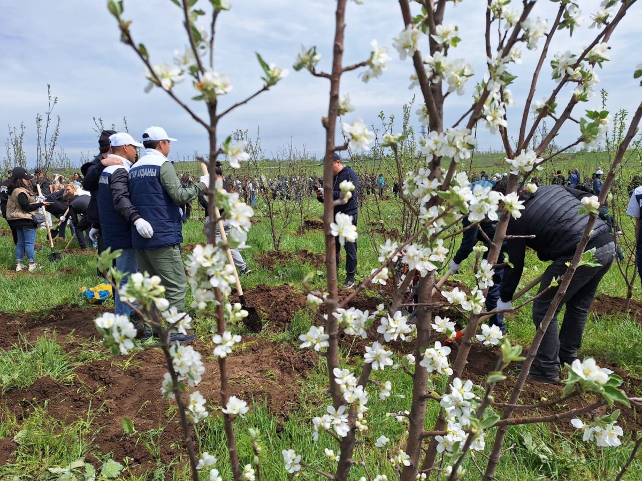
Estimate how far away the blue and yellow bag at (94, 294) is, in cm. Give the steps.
Edges: (82, 295), (111, 288)
Physical span ≈ 38.2 cm
Span in pixels = √((111 - 82)² + (295 - 288)²) = 30 px
Focal length ≈ 380 px
Depth = focal length × physical span / span in pixels = 380 × 38.2 / 30 = 483.9 cm
